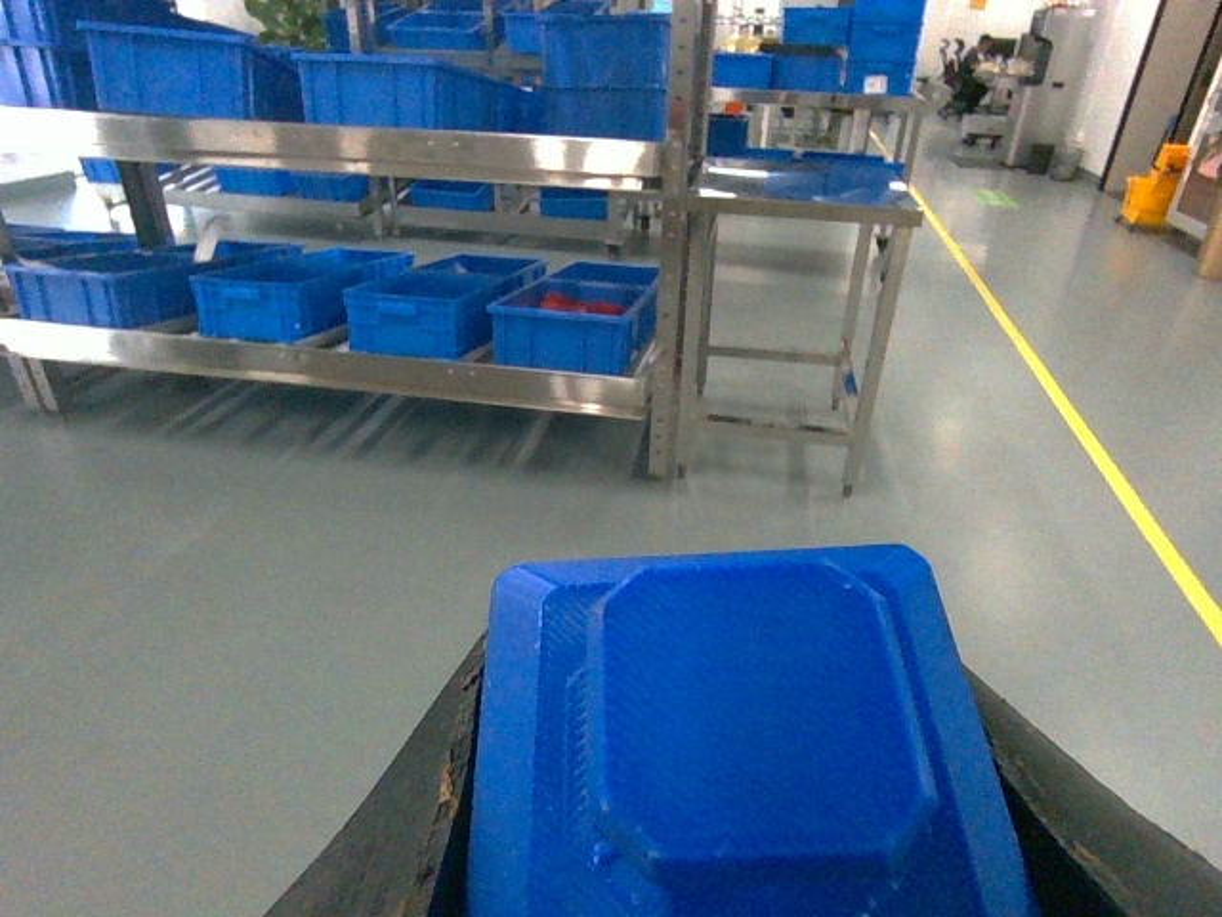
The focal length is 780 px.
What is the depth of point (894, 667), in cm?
7.0
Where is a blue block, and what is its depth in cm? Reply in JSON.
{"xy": [732, 734], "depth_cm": 6.5}
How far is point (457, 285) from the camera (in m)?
2.338
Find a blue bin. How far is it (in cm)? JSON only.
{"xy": [613, 65], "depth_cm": 199.1}
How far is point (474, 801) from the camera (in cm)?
6.8
